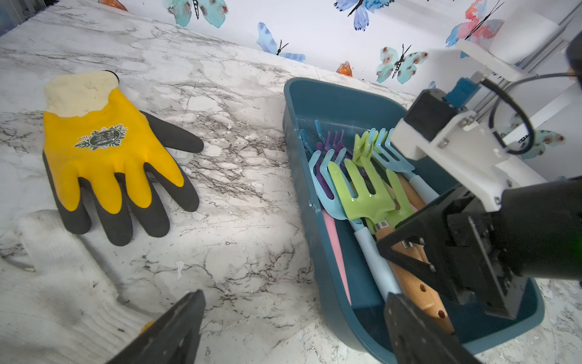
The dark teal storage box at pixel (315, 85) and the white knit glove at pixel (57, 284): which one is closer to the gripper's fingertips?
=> the white knit glove
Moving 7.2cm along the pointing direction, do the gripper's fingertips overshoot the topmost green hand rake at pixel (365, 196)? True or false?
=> false
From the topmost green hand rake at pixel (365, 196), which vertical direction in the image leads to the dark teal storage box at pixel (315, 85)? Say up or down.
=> up
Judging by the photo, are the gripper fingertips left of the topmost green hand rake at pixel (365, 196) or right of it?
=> left
